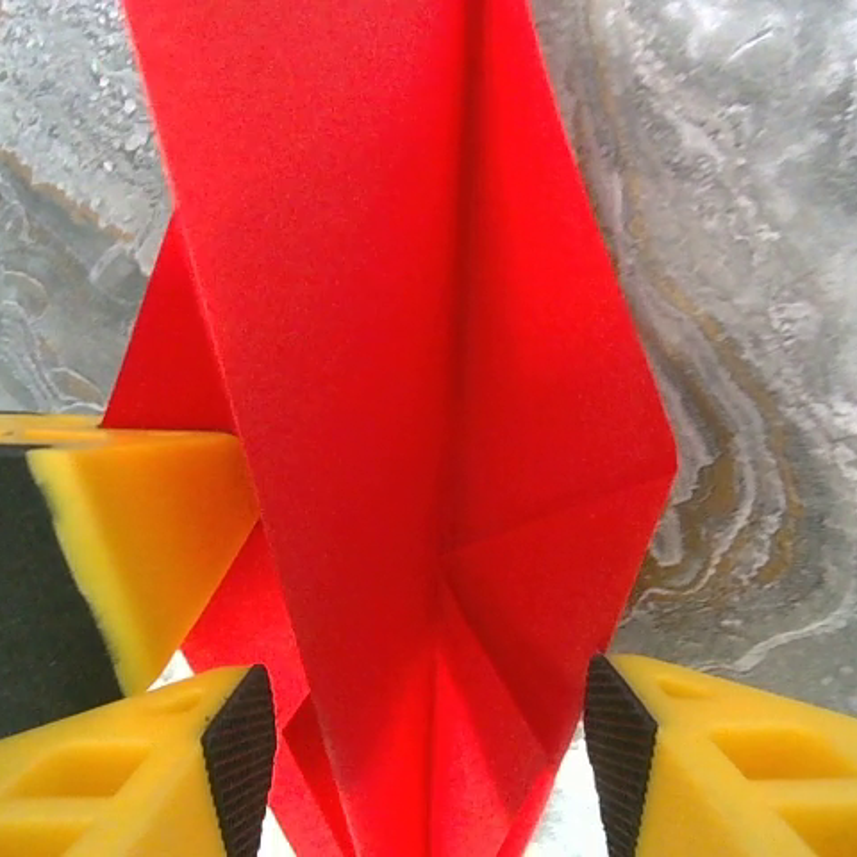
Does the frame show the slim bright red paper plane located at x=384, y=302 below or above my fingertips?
above

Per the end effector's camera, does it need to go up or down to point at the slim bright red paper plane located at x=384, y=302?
up

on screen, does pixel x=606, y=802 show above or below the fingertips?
below

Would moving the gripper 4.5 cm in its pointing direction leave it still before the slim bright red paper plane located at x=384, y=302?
no

